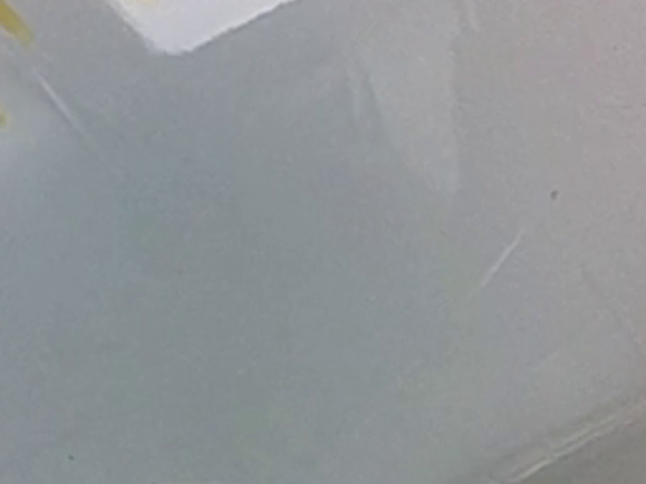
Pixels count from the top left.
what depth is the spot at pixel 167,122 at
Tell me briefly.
Somewhere near 101mm.
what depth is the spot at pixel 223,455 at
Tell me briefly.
Somewhere near 126mm.
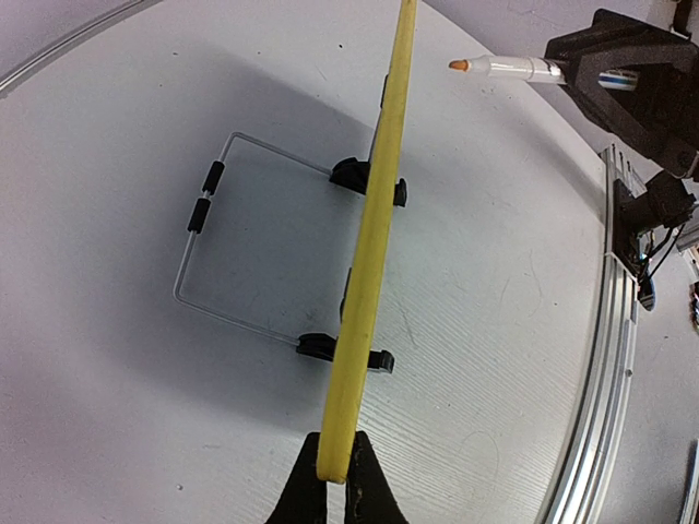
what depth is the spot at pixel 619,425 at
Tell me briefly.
Somewhere near 348mm.
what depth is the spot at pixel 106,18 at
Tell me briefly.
Somewhere near 323mm.
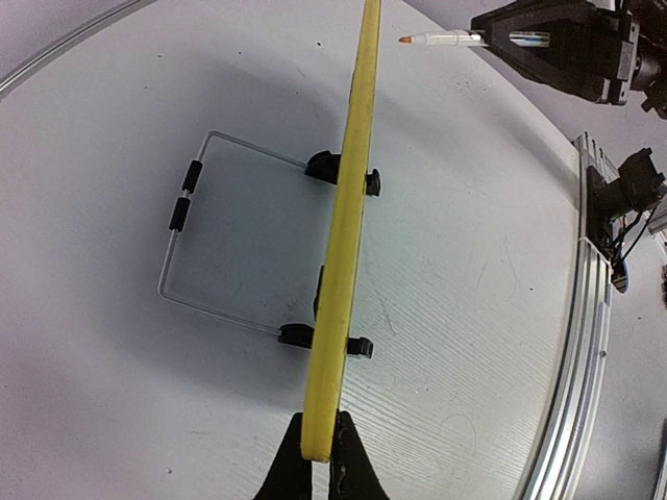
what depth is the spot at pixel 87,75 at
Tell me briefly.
Somewhere near 288mm.
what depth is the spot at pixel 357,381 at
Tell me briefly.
Somewhere near 276mm.
